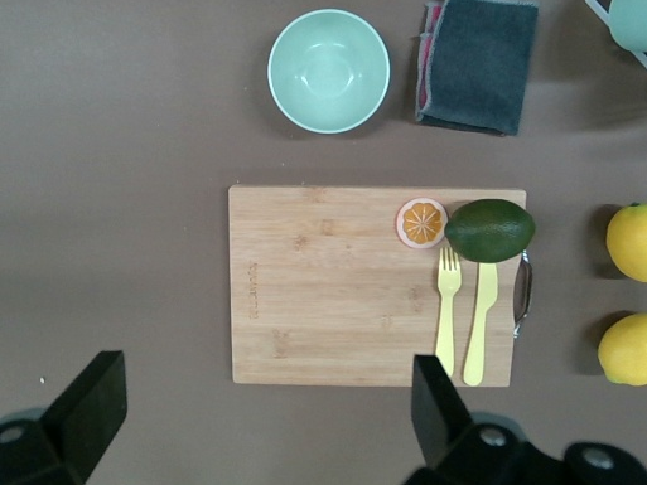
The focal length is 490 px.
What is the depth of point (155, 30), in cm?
53.5
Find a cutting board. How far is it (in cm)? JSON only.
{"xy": [334, 302], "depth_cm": 56.4}
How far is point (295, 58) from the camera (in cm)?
51.4
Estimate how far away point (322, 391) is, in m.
0.59
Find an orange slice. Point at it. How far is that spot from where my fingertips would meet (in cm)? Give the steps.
Where the fingertips would meet: at (273, 366), depth ≈ 16.4 cm
Orange slice: at (421, 218), depth ≈ 54.1 cm
Forward = object depth − fingertip depth = 54.1 − 16.4 = 37.7 cm
Right of the fingertips ≈ 13.9 cm
Down from the fingertips ≈ -2.6 cm
Total distance = √(forward² + right² + down²) = √(37.7² + 13.9² + (-2.6)²) = 40.3 cm
